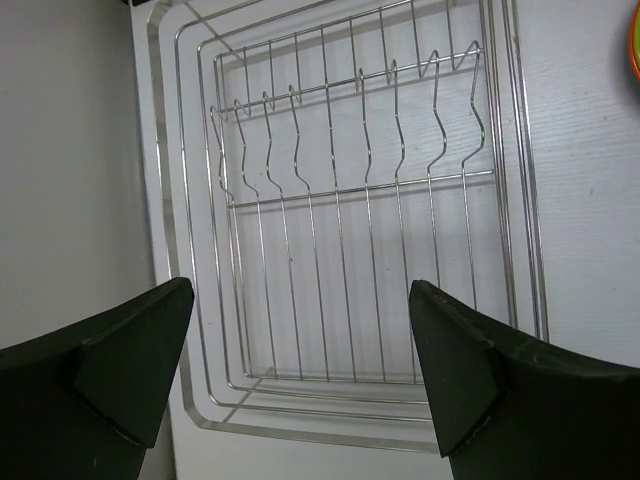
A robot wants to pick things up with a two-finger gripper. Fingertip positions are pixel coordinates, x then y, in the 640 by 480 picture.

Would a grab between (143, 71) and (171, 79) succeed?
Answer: Yes

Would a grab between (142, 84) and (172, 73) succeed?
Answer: Yes

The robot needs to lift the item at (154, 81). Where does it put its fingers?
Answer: [[143, 101], [175, 91]]

